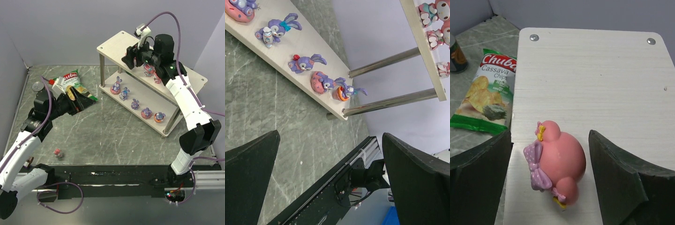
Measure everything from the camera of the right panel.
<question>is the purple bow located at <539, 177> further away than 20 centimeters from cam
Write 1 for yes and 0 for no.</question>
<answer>0</answer>
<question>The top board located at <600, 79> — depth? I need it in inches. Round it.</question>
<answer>Approximately 9 inches.</answer>
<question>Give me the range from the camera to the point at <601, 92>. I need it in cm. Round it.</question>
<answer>Approximately 21 centimeters.</answer>
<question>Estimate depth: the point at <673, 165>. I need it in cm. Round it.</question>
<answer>Somewhere near 18 centimeters.</answer>
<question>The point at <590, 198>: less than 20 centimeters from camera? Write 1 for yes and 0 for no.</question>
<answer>1</answer>
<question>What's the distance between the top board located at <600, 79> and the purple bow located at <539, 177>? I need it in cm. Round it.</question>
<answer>Around 14 centimeters, point to point.</answer>
